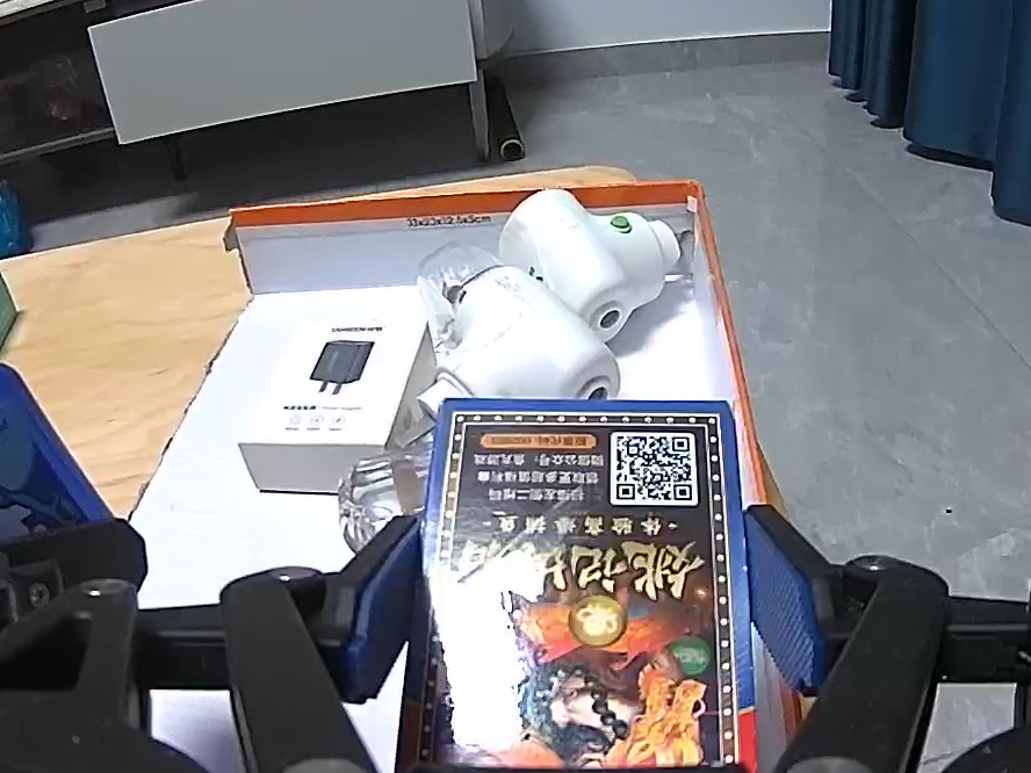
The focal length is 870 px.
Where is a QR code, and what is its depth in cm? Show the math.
Pixel: (651, 464)
Edges: (611, 468), (696, 468)
Size in pixels = 696 - 611 = 85 px
True size ≈ 1.4 cm
Distance from the camera = focal length × true size / size in pixels = 870 × 1.4 / 85 = 14.3 cm
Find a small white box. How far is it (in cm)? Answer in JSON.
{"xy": [354, 360], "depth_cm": 32.2}
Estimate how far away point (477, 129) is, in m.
1.45
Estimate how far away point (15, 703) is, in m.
0.06
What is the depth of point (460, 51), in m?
1.27
